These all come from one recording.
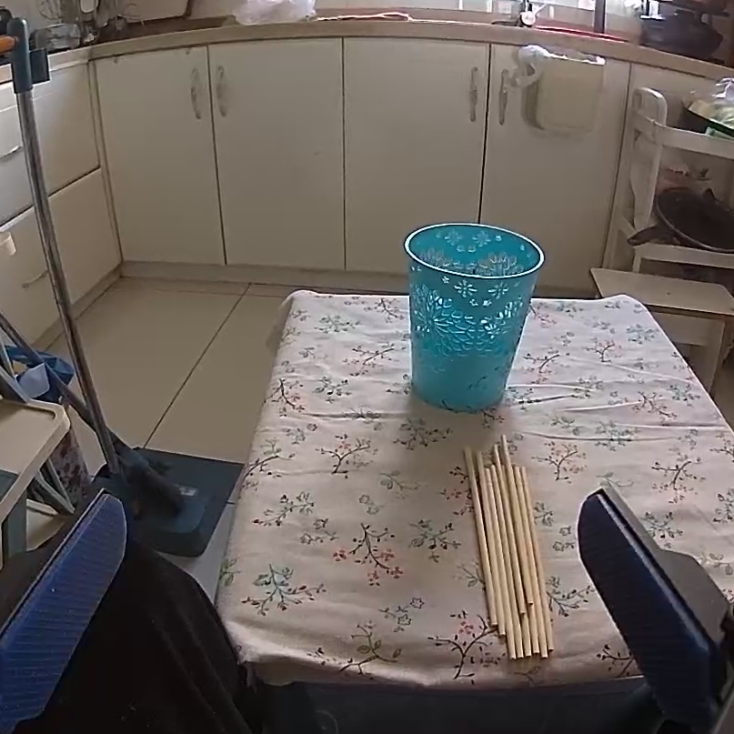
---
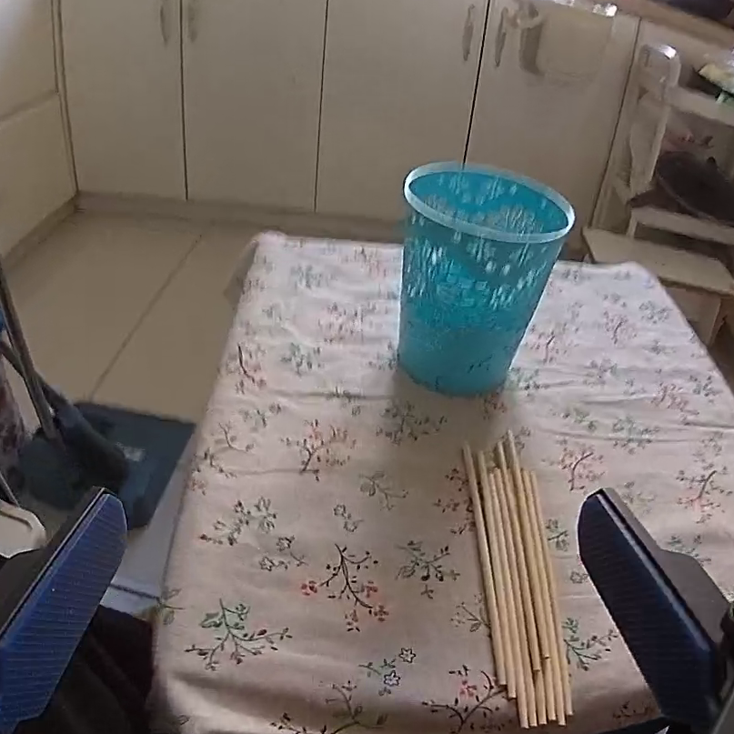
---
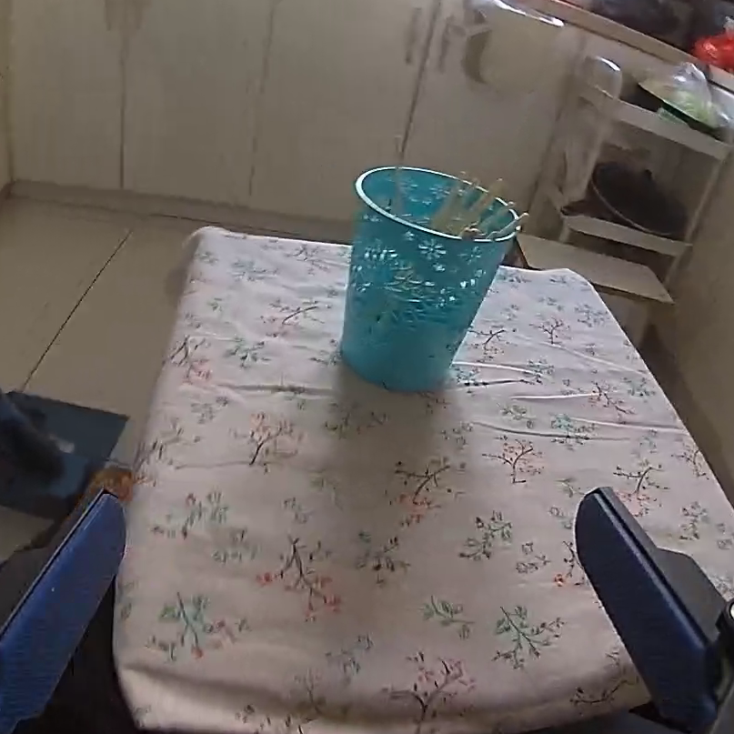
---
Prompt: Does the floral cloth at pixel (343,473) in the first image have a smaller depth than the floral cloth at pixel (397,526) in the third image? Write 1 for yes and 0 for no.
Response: 0

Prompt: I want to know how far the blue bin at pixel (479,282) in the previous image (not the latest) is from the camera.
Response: about 391 mm

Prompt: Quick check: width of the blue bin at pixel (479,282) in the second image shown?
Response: about 113 mm

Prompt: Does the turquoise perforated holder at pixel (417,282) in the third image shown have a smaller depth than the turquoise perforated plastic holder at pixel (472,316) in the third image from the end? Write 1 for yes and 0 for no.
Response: 1

